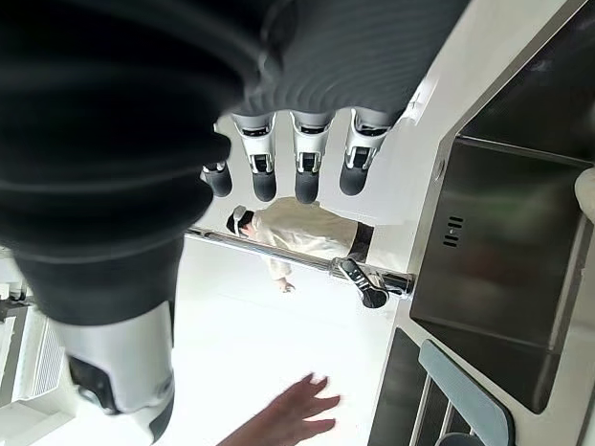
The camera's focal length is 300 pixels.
measured depth of point (525, 335)	40.7 centimetres
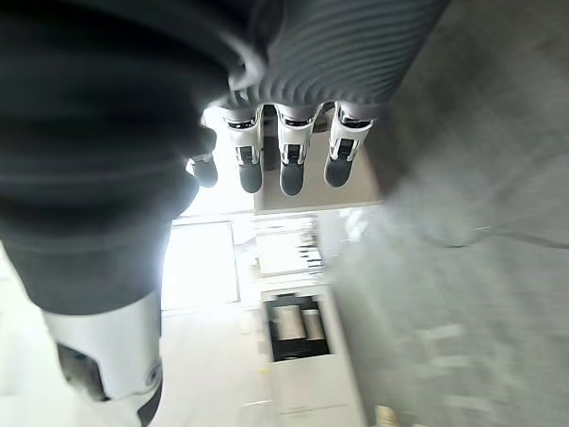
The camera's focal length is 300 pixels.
measured depth of point (444, 159)	118.9 centimetres
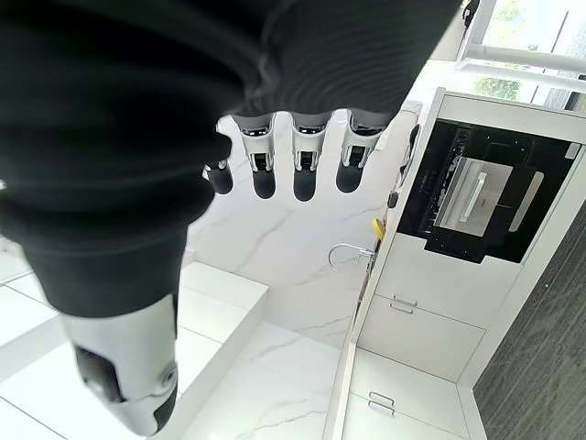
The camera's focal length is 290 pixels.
measured depth of point (450, 390)	149.0 centimetres
